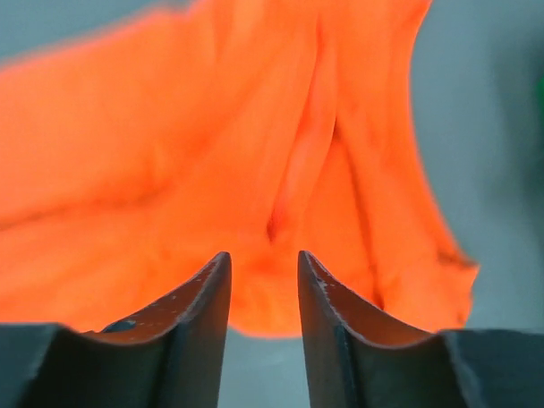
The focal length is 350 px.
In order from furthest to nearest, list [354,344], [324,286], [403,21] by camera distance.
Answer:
[403,21]
[324,286]
[354,344]

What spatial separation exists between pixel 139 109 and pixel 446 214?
0.731ft

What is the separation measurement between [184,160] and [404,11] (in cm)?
17.7

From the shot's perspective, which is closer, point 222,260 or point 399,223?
point 222,260

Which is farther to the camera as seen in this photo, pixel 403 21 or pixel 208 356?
pixel 403 21

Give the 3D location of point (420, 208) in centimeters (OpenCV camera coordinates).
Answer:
(10.1, 0.3, 23.7)

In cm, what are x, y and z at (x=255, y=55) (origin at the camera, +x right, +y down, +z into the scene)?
(-1.1, -9.8, 23.2)

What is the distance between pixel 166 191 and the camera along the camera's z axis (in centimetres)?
24.0

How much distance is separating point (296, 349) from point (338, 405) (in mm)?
179

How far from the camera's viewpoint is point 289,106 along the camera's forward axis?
22.8 cm

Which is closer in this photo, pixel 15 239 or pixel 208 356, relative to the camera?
pixel 208 356

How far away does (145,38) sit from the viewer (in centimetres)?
23.9

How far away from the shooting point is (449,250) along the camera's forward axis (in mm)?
237

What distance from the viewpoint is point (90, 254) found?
0.248 m

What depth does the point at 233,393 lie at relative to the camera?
250 mm

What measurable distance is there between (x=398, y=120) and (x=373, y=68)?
0.038 meters

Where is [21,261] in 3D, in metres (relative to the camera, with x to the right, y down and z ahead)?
(-0.178, 0.041, 0.246)

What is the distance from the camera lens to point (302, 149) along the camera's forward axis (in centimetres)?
23.8

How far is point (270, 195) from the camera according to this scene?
9.47 inches

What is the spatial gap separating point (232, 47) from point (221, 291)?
0.553ft

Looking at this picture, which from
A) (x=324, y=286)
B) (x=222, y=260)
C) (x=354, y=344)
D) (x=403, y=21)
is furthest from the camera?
(x=403, y=21)

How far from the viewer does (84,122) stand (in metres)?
0.244

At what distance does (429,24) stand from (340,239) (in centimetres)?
15.8
